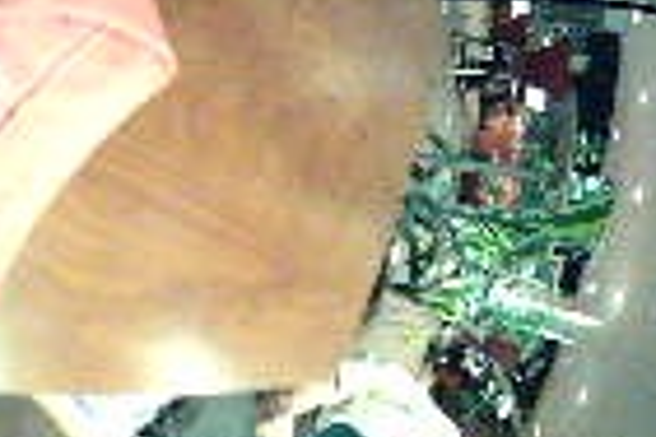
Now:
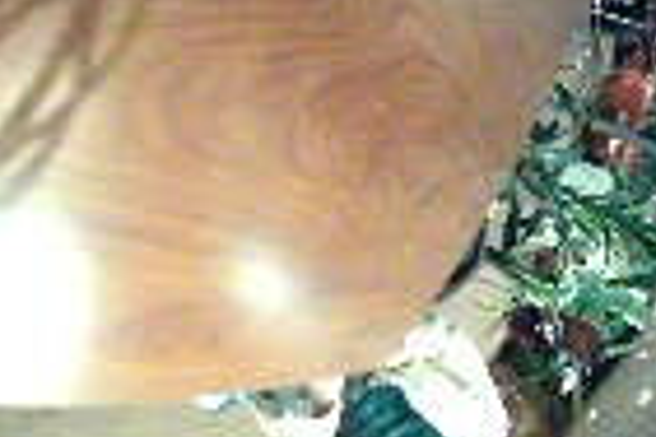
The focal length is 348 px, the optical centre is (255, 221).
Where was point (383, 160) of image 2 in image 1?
[312, 175]
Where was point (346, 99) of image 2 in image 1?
[286, 128]
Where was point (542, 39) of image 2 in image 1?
[409, 89]
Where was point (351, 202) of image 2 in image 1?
[295, 205]
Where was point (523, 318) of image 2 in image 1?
[446, 359]
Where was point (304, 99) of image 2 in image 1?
[262, 125]
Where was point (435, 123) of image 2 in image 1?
[341, 149]
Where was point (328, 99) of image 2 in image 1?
[276, 127]
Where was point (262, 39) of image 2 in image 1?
[239, 83]
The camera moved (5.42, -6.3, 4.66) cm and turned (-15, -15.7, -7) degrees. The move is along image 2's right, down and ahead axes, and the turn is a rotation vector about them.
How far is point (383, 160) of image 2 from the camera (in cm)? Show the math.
In image 1: (312, 175)
Lens distortion: small
Corrected for the turn = (312, 175) rotated by (15, 15.7, 7) degrees = (439, 82)
Shift in y = 82 − 160 = -78 px
Pixels from centre = 82 − 221 = -139 px
Depth = (focal length × move down − pixels from centre × move ahead) ÷ shift = (348 × (-6.3) − (-139) × 4.66) ÷ (-78) = (-2192.4 − (-647.74)) ÷ (-78) = -1544.66 ÷ (-78) = 19.8 cm
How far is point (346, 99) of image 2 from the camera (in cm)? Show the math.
In image 1: (286, 128)
Lens distortion: small
Corrected for the turn = (286, 128) rotated by (15, 15.7, 7) degrees = (418, 20)
Shift in y = 20 − 99 = -79 px
Pixels from centre = 20 − 221 = -201 px
Depth = (focal length × move down − pixels from centre × move ahead) ÷ shift = (348 × (-6.3) − (-201) × 4.66) ÷ (-79) = (-2192.4 − (-936.66)) ÷ (-79) = -1255.74 ÷ (-79) = 15.9 cm
